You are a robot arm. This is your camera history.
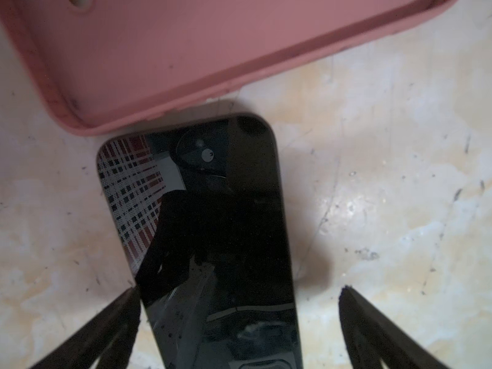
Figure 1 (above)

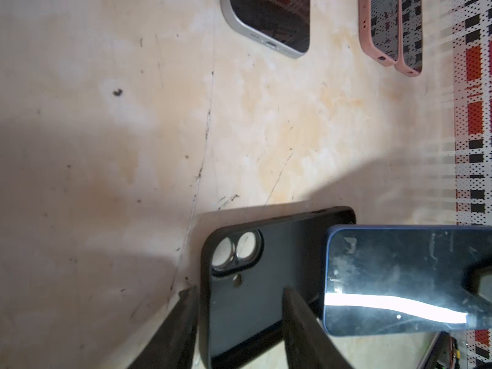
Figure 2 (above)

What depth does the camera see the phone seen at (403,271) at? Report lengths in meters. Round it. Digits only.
0.15
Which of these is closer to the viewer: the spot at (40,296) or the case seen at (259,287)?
spot at (40,296)
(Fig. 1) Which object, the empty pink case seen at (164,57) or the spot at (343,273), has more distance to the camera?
spot at (343,273)
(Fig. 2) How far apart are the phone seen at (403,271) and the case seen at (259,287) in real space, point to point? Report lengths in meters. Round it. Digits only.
0.11
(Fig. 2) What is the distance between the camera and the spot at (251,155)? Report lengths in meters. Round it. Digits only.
0.13
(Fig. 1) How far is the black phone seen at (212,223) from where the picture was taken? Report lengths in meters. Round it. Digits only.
0.09
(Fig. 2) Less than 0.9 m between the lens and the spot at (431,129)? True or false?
true
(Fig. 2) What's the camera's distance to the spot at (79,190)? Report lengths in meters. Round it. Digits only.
0.08
